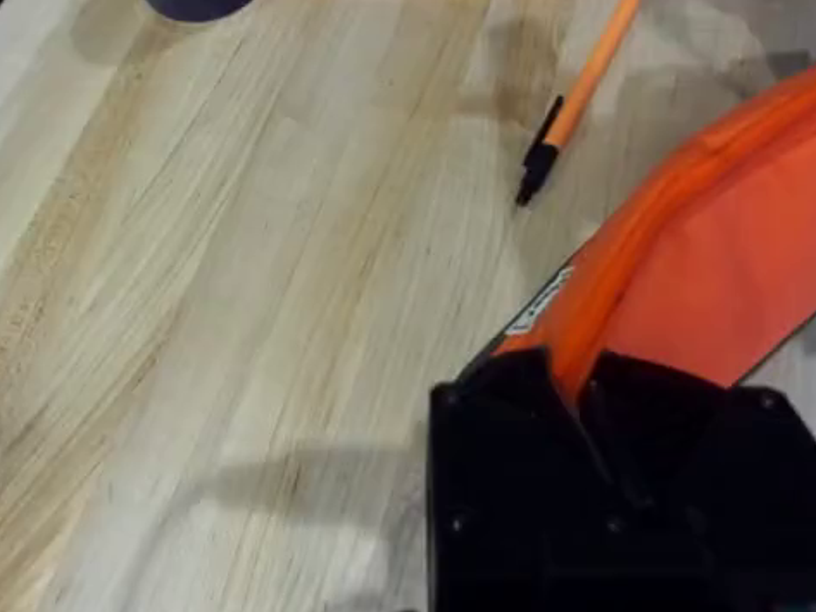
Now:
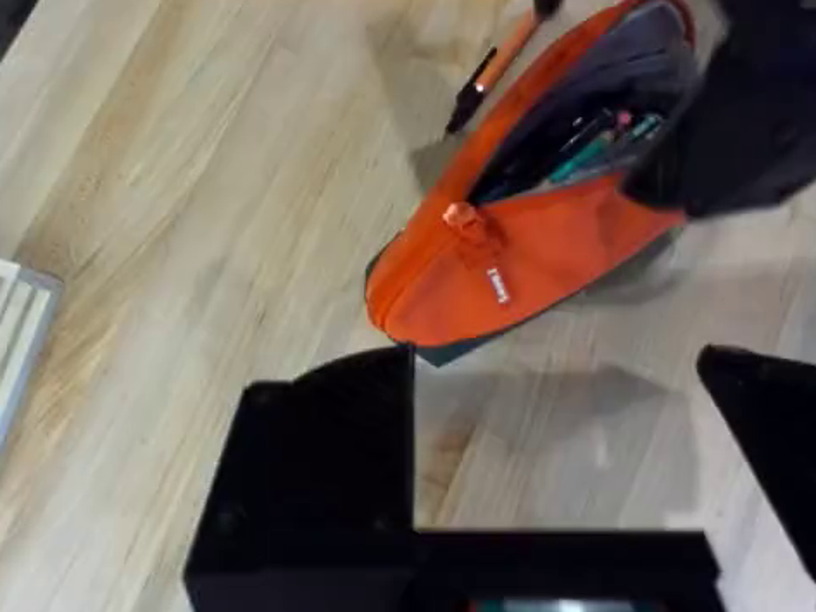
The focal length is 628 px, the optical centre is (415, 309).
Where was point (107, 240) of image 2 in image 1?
[57, 391]
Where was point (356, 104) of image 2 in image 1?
[390, 177]
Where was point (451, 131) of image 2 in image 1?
[521, 203]
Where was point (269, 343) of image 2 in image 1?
[310, 522]
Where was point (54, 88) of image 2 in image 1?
out of view
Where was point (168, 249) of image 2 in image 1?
[147, 395]
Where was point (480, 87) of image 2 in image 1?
[554, 144]
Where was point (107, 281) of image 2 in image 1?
[59, 452]
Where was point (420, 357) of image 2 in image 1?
hidden
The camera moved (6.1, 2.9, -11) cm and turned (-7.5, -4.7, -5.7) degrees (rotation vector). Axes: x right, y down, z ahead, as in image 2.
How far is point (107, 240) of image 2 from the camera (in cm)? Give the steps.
In image 1: (57, 391)
Lens distortion: small
Without the rotation = (57, 391) rotated by (7.5, 4.7, 5.7) degrees = (122, 275)
Parallax in y = 275 - 240 = 35 px
Pixels from centre = 275 - 309 = -34 px
Depth = (focal length * move down - pixels from centre * move ahead) / parallax = (628 * 2.9 - (-34) * (-11)) / 35 = (1821.2 - 374) / 35 = 1447.2 / 35 = 41.3 cm
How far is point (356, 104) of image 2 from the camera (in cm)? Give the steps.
In image 1: (390, 177)
Lens distortion: small
Without the rotation = (390, 177) rotated by (7.5, 4.7, 5.7) degrees = (460, 89)
Parallax in x = 460 - 356 = 104 px
Pixels from centre = 460 - 415 = 45 px
Depth = (focal length * move right - pixels from centre * move ahead) / parallax = (628 * 6.1 - 45 * (-11)) / 104 = (3830.8 - (-495)) / 104 = 4325.8 / 104 = 41.6 cm
